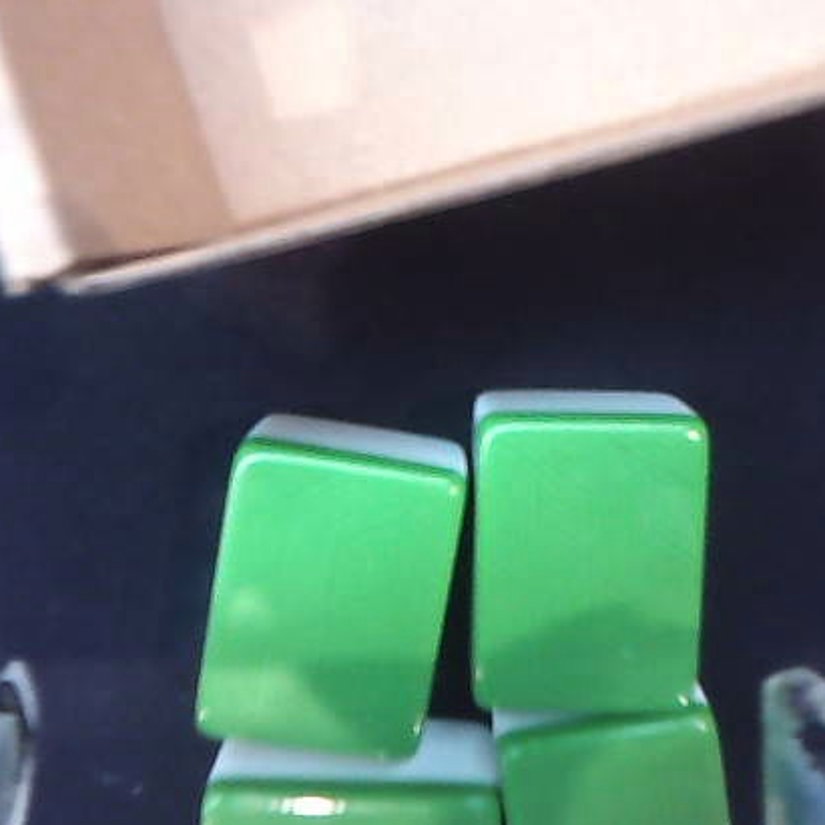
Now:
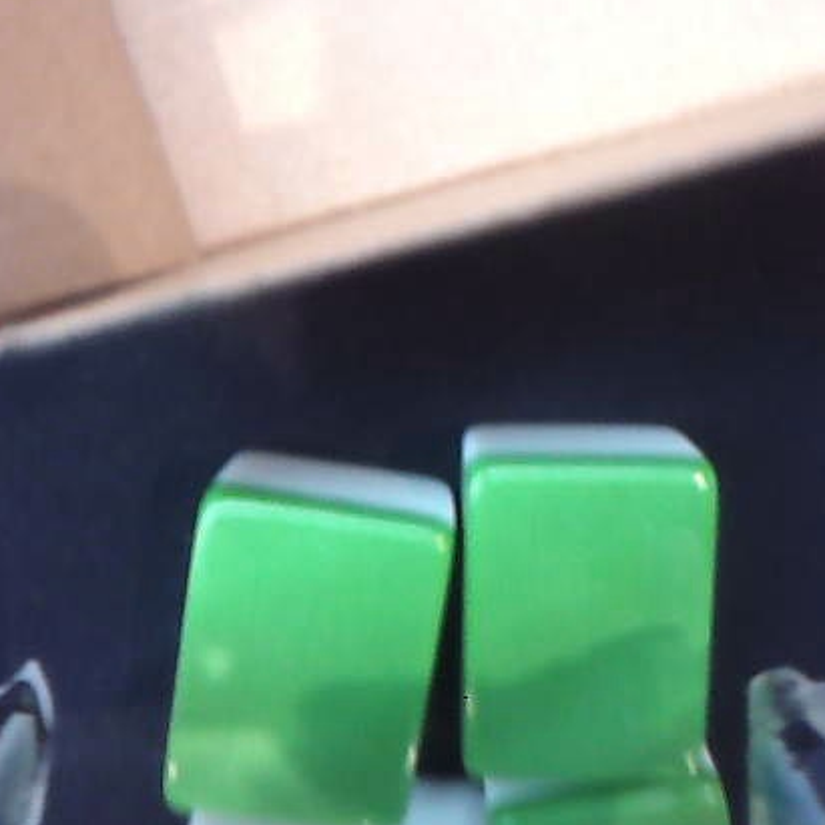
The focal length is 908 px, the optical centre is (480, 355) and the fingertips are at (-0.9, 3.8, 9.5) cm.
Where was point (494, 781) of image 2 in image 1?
[502, 711]
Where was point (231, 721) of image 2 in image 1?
[260, 657]
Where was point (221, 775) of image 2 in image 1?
[250, 709]
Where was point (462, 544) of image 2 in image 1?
[473, 496]
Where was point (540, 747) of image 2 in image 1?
[544, 681]
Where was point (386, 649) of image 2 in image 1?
[402, 590]
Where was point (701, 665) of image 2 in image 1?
[694, 605]
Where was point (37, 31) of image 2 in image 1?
[101, 25]
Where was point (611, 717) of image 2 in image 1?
[610, 654]
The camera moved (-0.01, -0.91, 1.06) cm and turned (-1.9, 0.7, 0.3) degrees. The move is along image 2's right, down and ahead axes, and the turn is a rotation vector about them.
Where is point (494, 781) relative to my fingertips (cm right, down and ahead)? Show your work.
Match in image 1: (502, 711)
Lens distortion: small
Without the rotation = (502, 711) rotated by (1.9, -0.7, -0.3) degrees = (492, 677)
Disparity in y = 677 - 781 = -104 px
Pixels from centre = 677 - 355 = 322 px
Depth = (focal length × move down - pixels from centre × move ahead) / disparity = (908 × (-0.91) - 322 × 1.06) / (-104) = (-826.28 - 341.32) / (-104) = -1167.6 / (-104) = 11.2 cm
Right of the camera = (x - centre x) × depth / focal length = (494 - 480) × 11.2 / 908 = 0.2 cm
Down from the camera = (y - centre y) × depth / focal length = (781 - 355) × 11.2 / 908 = 5.3 cm
From the fingertips = (right, down, depth) - fingertips = (0.2, 5.3, 11.2) - (-0.9, 3.8, 9.5) = (1.1, 1.5, 1.7) cm
If I closed now, would that point be between the fingertips? no
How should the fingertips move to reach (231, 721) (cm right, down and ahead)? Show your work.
Match in image 1: (260, 657)
Lens distortion: small
Without the rotation = (260, 657) rotated by (1.9, -0.7, -0.3) degrees = (252, 626)
Disparity in y = 626 - 721 = -95 px
Pixels from centre = 626 - 355 = 271 px
Depth = (focal length × move down - pixels from centre × move ahead) / disparity = (908 × (-0.91) - 271 × 1.06) / (-95) = (-826.28 - 287.26) / (-95) = -1113.54 / (-95) = 11.7 cm
Right of the camera = (x - centre x) × depth / focal length = (231 - 480) × 11.7 / 908 = -3.2 cm
Down from the camera = (y - centre y) × depth / focal length = (721 - 355) × 11.7 / 908 = 4.7 cm
From the fingertips = (right, down, depth) - fingertips = (-3.2, 4.7, 11.7) - (-0.9, 3.8, 9.5) = (-2.3, 0.9, 2.2) cm
If I closed now, would that point be between the fingertips? no
